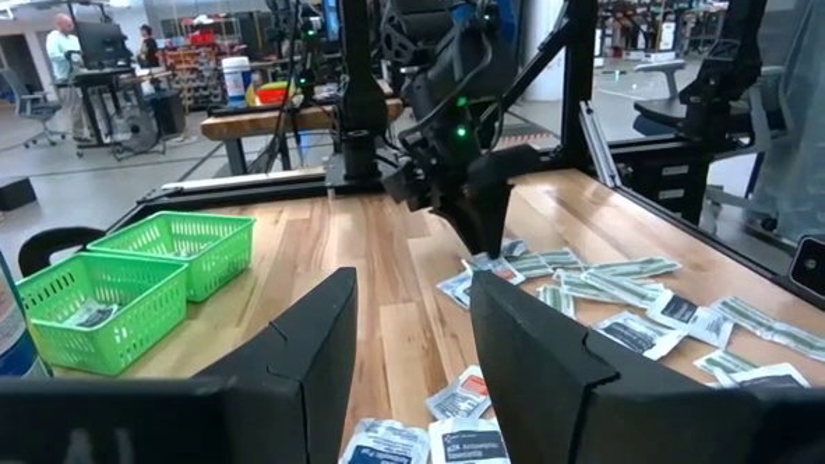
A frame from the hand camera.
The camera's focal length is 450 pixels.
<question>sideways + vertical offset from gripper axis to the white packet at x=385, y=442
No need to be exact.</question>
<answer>Left by 0.01 meters, then down by 0.18 meters.</answer>
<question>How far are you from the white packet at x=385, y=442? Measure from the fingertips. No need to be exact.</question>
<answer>~0.22 meters.</answer>
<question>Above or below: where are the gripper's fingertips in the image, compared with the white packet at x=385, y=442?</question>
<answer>Above.</answer>
